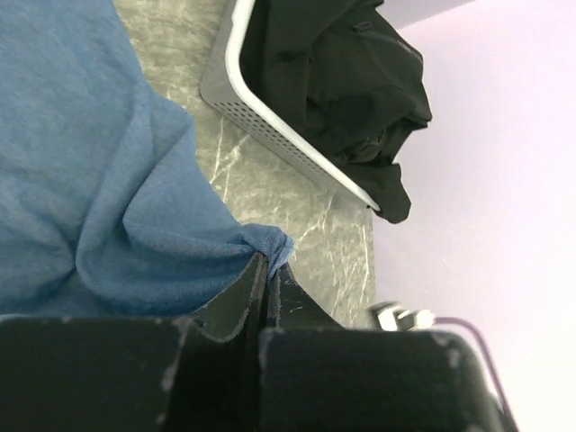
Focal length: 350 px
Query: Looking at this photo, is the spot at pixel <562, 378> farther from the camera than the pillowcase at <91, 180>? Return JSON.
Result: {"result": true}
